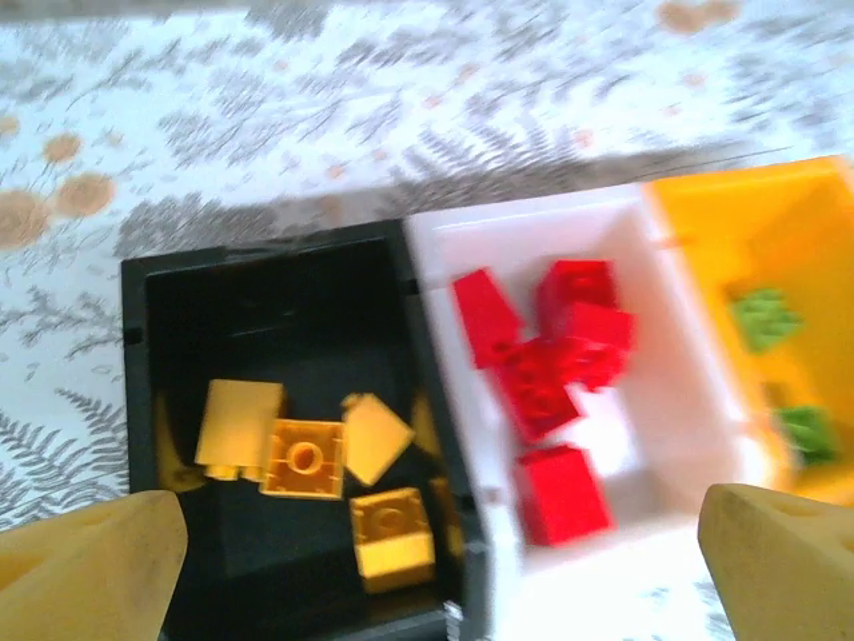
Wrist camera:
To get to the spot where the orange bin at (747, 221) is, the black bin at (308, 301) should go, by the camera's axes, 25 cm right, 5 cm up and 4 cm forward.
Compared with the white bin at (534, 221), the jaws are further to the left in the image.
